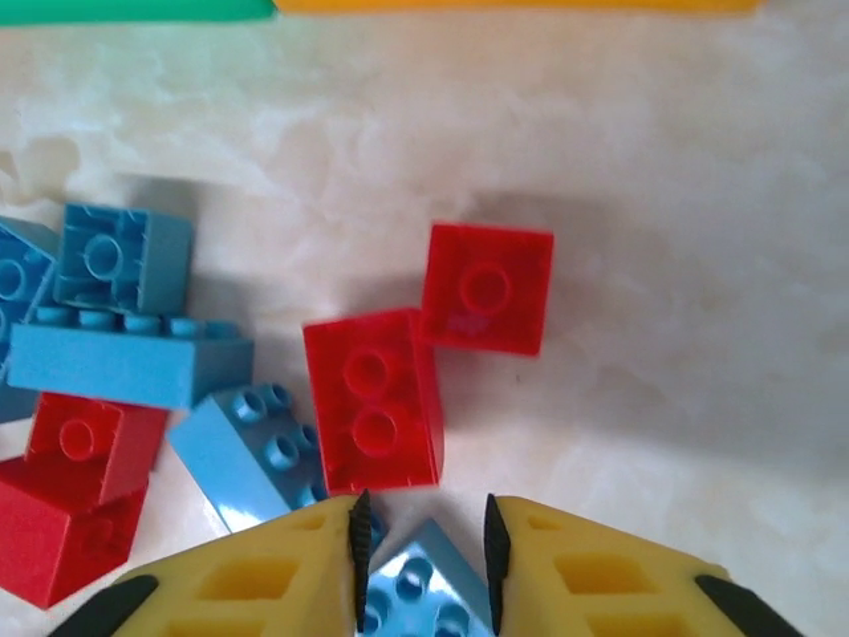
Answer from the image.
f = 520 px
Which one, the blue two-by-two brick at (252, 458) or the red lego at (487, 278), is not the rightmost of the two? the blue two-by-two brick
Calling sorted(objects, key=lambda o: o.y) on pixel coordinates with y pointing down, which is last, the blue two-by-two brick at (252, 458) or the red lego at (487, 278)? the blue two-by-two brick
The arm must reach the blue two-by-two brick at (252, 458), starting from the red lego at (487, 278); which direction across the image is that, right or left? left
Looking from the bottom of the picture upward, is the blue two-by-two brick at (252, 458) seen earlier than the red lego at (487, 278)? yes
